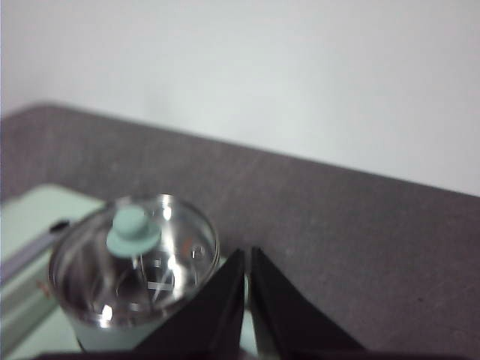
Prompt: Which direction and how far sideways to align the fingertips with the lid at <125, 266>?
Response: 12.8 cm to the left

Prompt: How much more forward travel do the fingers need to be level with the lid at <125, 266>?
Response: About 19.7 cm

